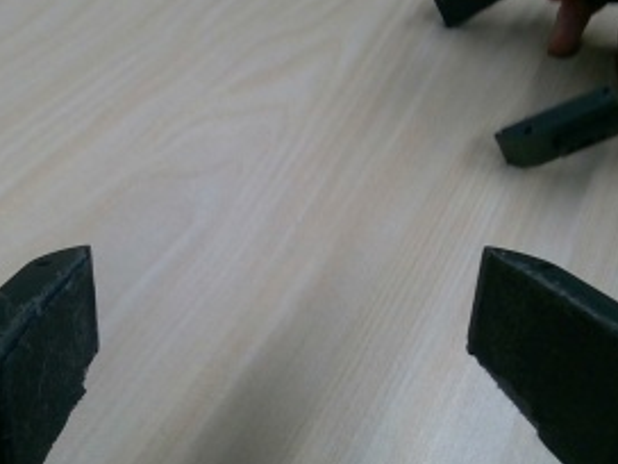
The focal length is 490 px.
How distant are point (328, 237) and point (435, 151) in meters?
0.07

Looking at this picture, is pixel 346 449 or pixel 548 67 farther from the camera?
pixel 548 67

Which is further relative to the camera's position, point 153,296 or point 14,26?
point 14,26

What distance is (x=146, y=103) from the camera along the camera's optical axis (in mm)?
199

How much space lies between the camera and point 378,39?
25.7cm

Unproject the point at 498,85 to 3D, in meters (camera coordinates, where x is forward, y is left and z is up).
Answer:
(0.257, -0.092, 0.072)

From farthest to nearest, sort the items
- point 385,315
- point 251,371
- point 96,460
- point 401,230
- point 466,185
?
point 466,185 → point 401,230 → point 385,315 → point 251,371 → point 96,460

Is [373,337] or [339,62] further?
[339,62]

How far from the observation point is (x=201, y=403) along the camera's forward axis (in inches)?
5.58

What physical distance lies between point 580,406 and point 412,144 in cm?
15.6

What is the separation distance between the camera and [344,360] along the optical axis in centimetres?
16.0

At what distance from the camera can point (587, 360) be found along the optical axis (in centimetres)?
7.7

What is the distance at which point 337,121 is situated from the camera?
0.22 m

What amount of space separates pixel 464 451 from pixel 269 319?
7.1cm

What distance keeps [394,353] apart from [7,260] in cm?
13.1

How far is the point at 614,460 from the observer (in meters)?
0.07

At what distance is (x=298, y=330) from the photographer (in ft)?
0.53

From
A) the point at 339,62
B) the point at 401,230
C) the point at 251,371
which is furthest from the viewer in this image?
the point at 339,62

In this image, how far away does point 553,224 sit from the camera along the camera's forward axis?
214 mm

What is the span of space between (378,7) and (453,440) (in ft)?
0.71

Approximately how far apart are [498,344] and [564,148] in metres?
0.14

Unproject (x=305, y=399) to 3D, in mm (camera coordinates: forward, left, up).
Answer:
(151, 1, -51)

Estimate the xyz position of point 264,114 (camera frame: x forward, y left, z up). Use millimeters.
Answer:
(211, 19, 50)
